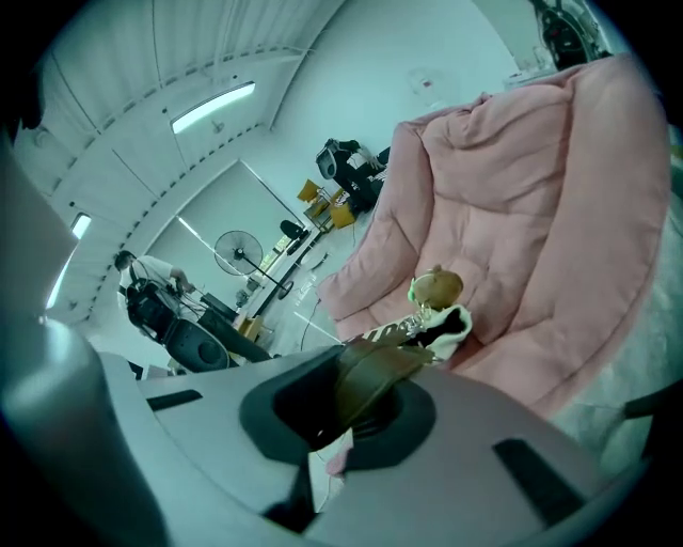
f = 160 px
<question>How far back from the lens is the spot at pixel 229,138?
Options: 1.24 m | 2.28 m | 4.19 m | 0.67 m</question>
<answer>2.28 m</answer>
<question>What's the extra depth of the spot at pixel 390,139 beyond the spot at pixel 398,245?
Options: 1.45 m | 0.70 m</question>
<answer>1.45 m</answer>
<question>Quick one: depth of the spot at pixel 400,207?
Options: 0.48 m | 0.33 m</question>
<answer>0.48 m</answer>
